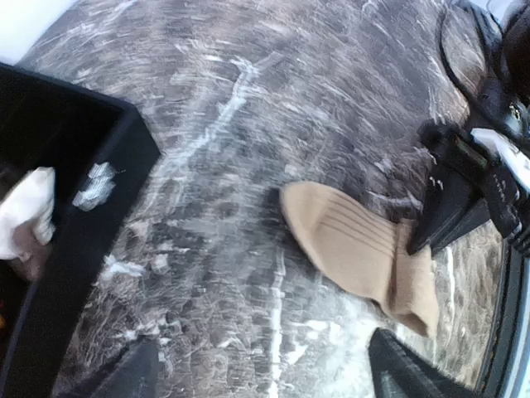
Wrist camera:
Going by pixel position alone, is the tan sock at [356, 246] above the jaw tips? yes
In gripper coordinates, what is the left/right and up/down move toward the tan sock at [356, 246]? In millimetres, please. right by 77 mm, down by 37 mm
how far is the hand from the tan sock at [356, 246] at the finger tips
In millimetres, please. about 150 mm
